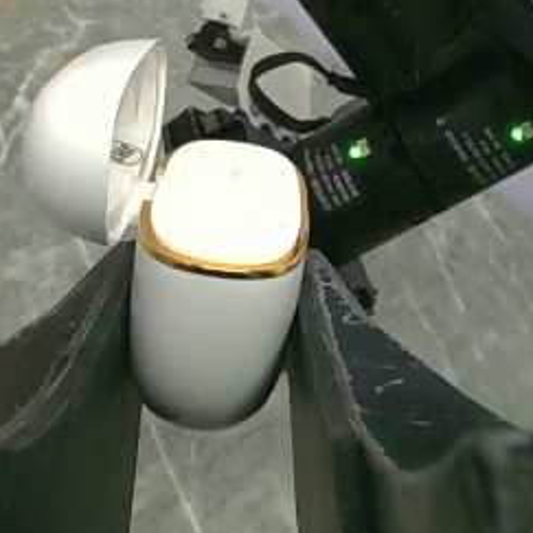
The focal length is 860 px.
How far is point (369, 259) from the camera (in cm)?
61.7
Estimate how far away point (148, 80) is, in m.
0.140
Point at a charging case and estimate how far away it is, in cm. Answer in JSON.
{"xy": [213, 213], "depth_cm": 11.5}
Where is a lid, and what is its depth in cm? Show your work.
Pixel: (93, 134)
Opposite edges: (84, 239), (100, 46)
Apparent size = √((100 − 84)² + (239 − 46)²) = 194 px
Actual size ≈ 3.0 cm
Distance from the camera = focal length × actual size ÷ apparent size = 860 × 3.0 ÷ 194 = 13.3 cm
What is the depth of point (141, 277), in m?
0.111
